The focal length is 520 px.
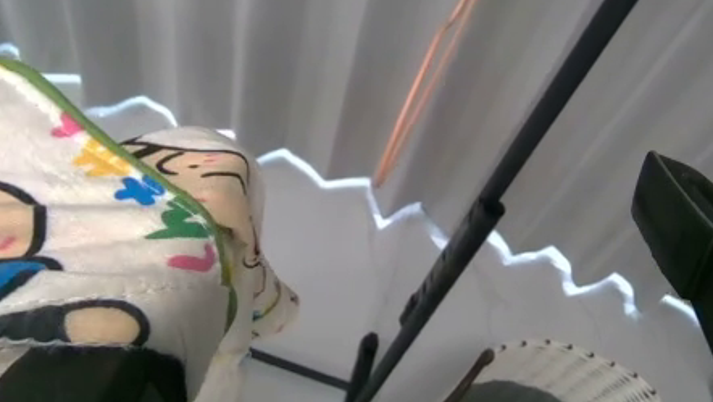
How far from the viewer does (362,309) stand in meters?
1.239

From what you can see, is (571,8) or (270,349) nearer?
(571,8)

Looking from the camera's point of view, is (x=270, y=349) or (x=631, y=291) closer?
(x=270, y=349)

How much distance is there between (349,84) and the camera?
1.185 metres

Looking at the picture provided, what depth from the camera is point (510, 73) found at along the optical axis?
103.5cm

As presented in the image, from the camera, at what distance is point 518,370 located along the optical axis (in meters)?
0.816

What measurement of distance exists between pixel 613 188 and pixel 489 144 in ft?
1.066

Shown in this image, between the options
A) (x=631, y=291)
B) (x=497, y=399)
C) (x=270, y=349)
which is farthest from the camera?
(x=631, y=291)

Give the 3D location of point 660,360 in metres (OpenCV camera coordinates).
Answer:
(0.805, 0.425, 1.332)

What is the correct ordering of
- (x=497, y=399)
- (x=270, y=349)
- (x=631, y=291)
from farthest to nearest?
(x=631, y=291) > (x=270, y=349) > (x=497, y=399)

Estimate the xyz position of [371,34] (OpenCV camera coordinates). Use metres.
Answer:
(0.030, -0.348, 1.080)

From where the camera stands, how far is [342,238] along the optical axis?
134.4 cm

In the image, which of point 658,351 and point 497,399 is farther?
point 658,351

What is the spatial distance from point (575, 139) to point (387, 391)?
0.685 meters

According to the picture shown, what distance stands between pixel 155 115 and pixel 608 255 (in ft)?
4.183

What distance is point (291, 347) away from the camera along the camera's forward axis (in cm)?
114.7

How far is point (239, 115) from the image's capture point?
133.5 cm

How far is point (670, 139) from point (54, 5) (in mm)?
1432

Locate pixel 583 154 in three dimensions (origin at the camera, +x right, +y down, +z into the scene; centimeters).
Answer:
(50.6, -10.6, 113.2)

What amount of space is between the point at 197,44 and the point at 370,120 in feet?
1.435

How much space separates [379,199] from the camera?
140.6 centimetres

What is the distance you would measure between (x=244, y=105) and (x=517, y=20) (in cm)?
68.8

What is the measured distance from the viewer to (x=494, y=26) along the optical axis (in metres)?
0.977
